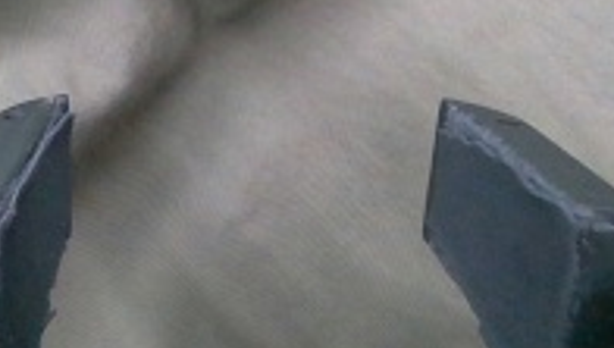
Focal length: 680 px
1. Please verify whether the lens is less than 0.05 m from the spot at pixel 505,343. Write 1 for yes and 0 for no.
0
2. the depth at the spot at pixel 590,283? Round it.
0.07 m
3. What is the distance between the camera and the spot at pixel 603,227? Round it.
0.07 m
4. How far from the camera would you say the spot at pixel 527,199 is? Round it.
0.08 m
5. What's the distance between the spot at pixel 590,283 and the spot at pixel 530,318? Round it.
0.01 m
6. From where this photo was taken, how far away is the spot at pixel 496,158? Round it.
0.09 m
